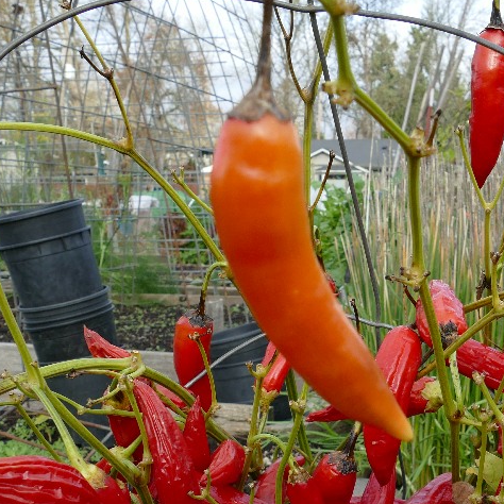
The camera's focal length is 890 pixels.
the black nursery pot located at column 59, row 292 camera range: 1.51 m
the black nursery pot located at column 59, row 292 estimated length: 0.40 m
